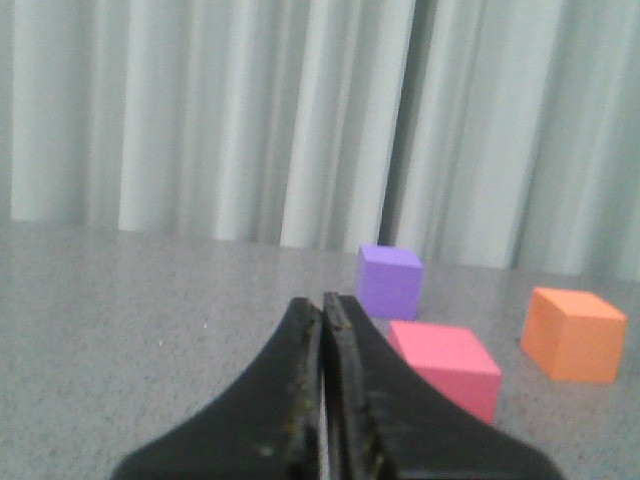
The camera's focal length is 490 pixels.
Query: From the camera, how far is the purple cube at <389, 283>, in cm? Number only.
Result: 51.0
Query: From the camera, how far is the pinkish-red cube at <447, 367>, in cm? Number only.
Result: 30.7
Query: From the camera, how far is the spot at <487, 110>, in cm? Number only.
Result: 72.1
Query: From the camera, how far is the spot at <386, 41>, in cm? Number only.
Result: 66.7
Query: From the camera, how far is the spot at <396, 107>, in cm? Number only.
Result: 69.2
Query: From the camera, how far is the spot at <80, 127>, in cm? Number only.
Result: 68.5
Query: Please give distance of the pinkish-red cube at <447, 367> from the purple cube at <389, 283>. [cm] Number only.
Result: 20.6
